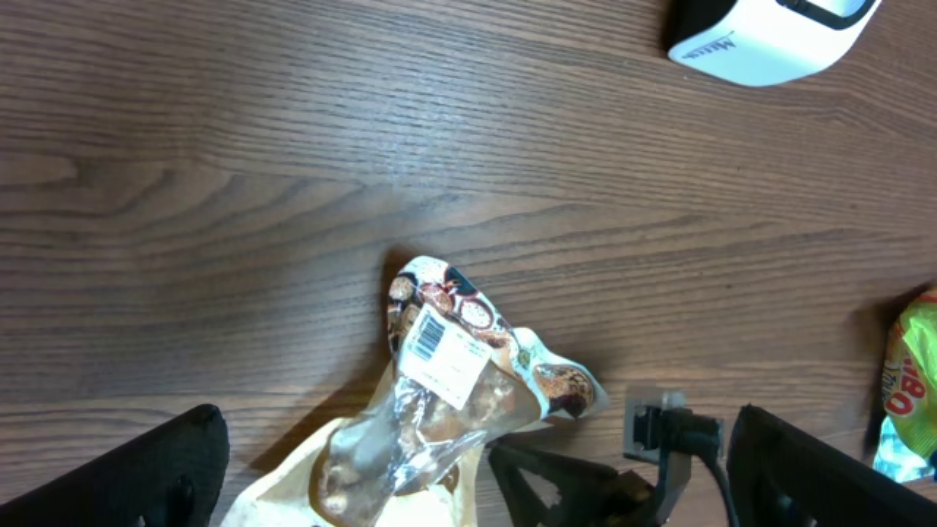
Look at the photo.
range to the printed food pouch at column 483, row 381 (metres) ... 0.267
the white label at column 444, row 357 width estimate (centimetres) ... 4.7
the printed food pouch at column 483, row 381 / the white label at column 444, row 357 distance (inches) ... 1.1
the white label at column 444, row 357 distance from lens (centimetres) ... 25.8
